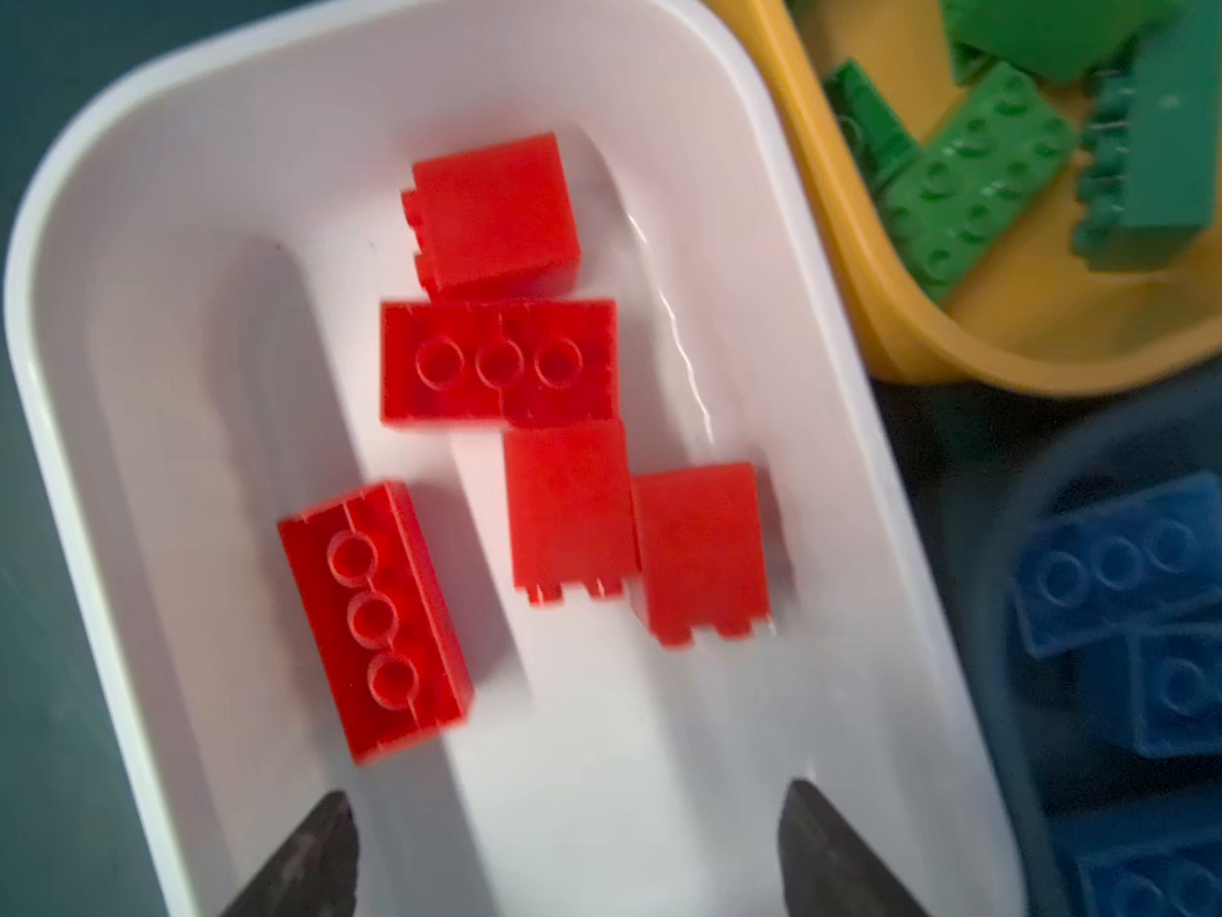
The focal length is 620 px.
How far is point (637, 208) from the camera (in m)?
0.184
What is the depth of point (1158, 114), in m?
0.168
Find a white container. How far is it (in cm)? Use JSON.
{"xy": [69, 361], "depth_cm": 12.3}
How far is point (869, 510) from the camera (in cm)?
13.4
